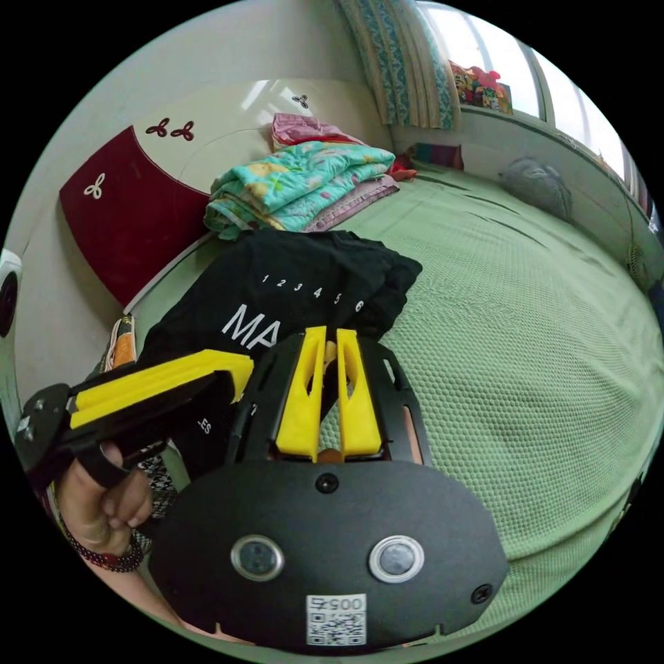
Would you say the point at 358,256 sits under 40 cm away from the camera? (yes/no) Yes.
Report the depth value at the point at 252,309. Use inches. Around 8.6 in.
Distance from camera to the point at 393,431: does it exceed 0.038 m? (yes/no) Yes.
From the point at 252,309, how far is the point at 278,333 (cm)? Around 5.2 cm.
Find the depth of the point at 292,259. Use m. Around 0.246 m.
